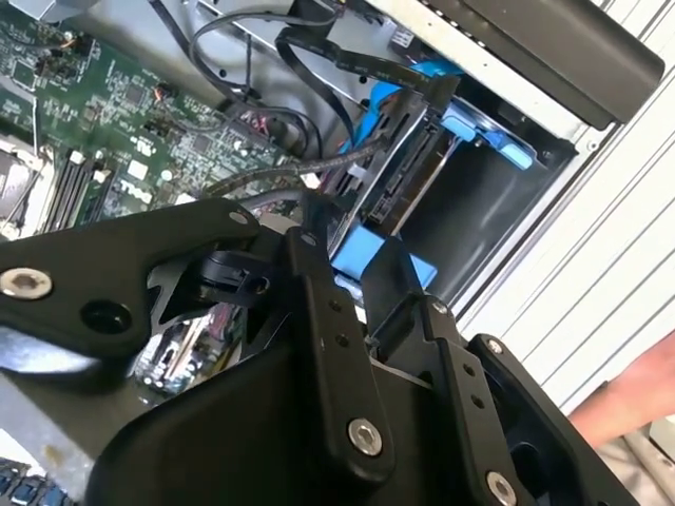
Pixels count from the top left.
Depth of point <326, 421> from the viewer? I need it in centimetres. It's 6.4 cm away.
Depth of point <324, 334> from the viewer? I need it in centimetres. It's 8.1 cm away.
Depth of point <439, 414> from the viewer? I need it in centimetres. It's 8.4 cm away.
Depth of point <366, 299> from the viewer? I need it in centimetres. It's 15.5 cm away.
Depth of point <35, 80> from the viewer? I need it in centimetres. It's 31.1 cm away.
